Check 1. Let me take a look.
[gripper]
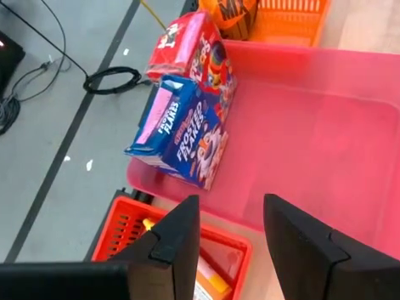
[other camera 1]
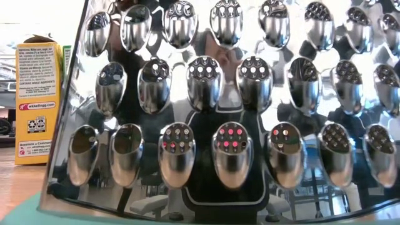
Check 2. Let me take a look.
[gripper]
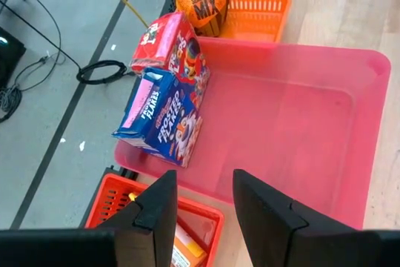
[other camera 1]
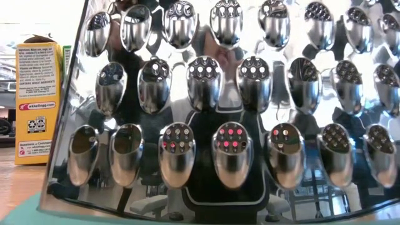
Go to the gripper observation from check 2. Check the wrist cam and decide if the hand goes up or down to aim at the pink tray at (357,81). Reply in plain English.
Up in the wrist-cam view.

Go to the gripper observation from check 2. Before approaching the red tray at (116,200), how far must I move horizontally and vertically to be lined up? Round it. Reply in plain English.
About 9 cm to the left and 13 cm down.

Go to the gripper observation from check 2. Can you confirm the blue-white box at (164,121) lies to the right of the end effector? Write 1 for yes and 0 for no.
0

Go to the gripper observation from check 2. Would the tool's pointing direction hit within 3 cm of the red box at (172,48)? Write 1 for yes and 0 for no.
0

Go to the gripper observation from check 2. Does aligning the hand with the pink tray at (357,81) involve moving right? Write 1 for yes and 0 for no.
1

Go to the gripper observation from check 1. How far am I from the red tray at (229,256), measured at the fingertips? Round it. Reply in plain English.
About 20 cm from the red tray at (229,256).

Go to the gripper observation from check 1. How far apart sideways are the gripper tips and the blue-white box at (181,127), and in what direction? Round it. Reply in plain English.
Maybe 3 cm to the left.

